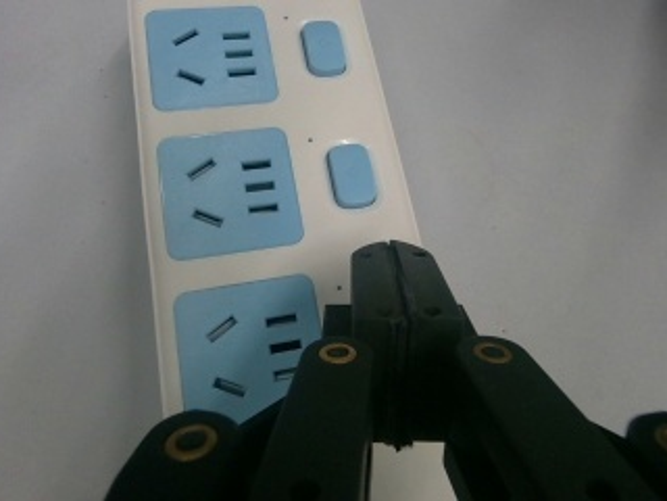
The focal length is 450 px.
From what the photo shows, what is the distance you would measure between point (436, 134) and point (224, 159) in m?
0.08

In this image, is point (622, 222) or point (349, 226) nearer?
point (349, 226)

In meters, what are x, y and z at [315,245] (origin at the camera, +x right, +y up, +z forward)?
(-0.005, 0.001, 0.119)

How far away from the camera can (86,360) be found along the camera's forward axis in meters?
0.13

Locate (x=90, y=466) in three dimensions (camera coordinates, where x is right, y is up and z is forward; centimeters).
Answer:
(-6.7, -6.0, 12.7)

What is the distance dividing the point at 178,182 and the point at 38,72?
84mm

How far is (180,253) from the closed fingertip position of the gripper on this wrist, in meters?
0.05

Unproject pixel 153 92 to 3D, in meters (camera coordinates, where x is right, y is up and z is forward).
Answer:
(-0.050, 0.044, 0.126)

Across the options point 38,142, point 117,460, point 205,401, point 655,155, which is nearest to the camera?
point 205,401

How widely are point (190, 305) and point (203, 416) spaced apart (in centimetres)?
5.3

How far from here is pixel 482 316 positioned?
15.0 cm

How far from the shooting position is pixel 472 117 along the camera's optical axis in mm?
170

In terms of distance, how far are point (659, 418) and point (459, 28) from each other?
0.17 m

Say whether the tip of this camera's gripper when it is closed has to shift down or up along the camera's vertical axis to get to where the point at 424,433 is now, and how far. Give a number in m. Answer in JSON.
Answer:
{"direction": "down", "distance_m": 0.024}

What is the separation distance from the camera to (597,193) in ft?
0.55

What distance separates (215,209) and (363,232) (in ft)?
0.13

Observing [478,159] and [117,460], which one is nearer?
[117,460]

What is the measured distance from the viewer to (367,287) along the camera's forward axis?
0.09 meters

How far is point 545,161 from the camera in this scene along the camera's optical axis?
0.552ft

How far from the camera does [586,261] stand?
0.16 metres

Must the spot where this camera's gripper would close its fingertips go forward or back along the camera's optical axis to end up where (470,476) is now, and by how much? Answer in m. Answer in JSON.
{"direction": "back", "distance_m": 0.046}

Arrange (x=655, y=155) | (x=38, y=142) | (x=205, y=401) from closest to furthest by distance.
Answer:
(x=205, y=401) → (x=38, y=142) → (x=655, y=155)

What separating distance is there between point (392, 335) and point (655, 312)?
13.2 centimetres

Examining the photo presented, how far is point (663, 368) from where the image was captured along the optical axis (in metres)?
0.15

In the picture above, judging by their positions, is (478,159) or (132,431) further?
(478,159)

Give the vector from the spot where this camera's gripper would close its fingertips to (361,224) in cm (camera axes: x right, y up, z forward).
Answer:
(-0.5, 1.5, 0.9)

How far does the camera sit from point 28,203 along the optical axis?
0.14 metres
